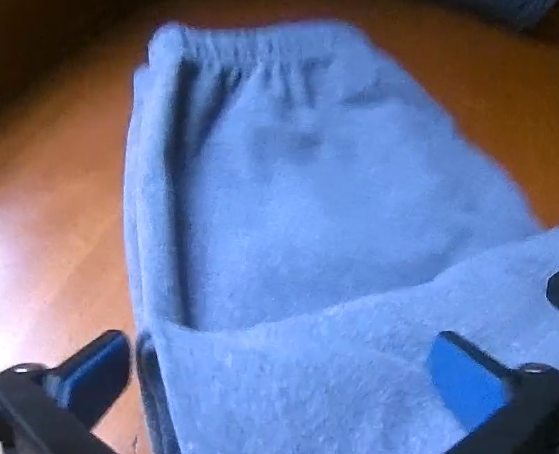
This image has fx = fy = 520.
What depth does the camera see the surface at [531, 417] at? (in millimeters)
78 mm
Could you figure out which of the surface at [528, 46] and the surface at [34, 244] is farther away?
the surface at [528, 46]
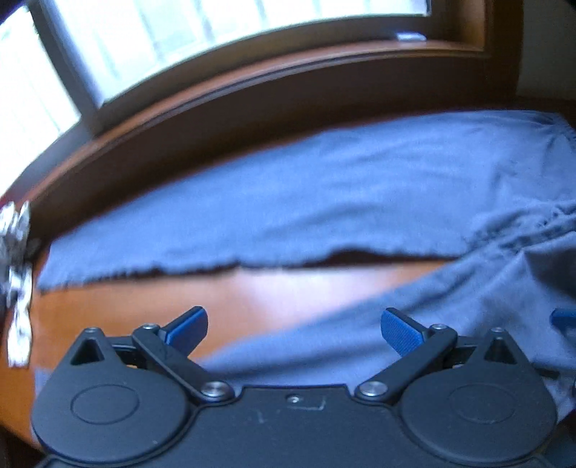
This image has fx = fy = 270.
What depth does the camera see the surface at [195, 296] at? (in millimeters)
229 mm
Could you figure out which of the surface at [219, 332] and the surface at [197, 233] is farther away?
the surface at [197, 233]
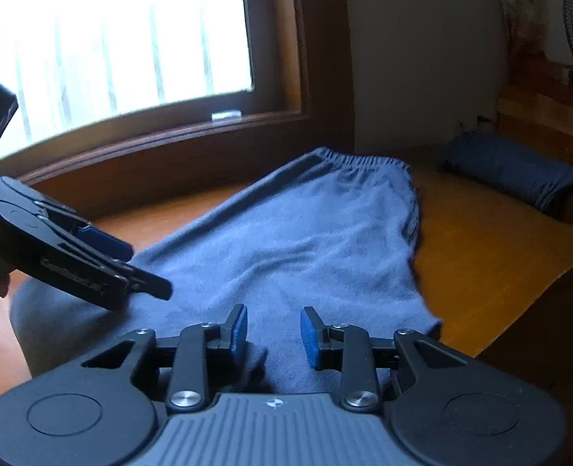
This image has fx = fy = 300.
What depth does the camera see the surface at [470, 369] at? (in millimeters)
60 mm
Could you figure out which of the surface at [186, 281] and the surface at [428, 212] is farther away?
the surface at [428, 212]
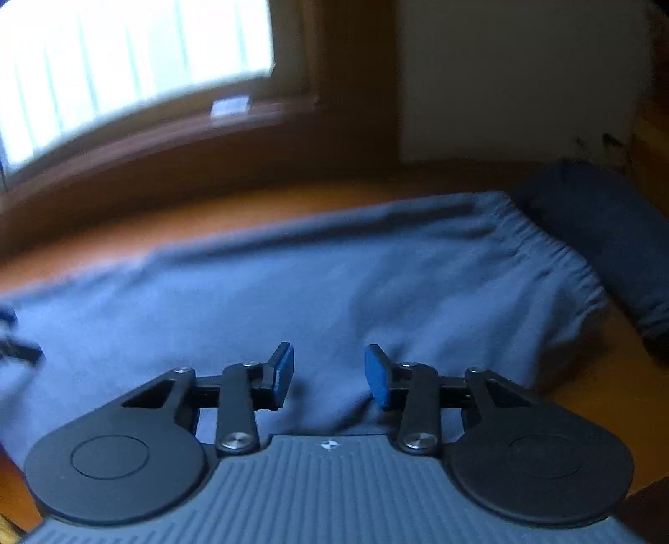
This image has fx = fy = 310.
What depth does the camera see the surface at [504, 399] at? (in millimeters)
75 mm
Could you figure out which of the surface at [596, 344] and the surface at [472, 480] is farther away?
the surface at [596, 344]
